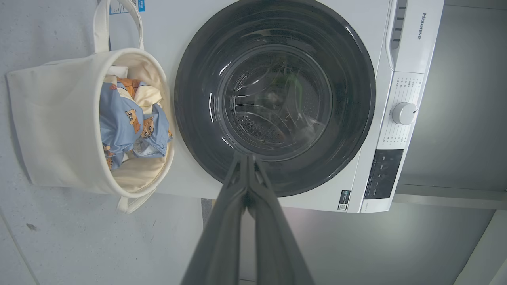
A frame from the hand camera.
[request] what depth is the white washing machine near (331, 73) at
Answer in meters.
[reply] 0.459 meters.
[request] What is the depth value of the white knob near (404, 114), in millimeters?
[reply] 454 millimeters.
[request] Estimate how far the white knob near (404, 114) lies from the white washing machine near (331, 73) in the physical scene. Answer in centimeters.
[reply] 19.9 centimeters.
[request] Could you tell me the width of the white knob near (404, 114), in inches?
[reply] 2.1 inches.
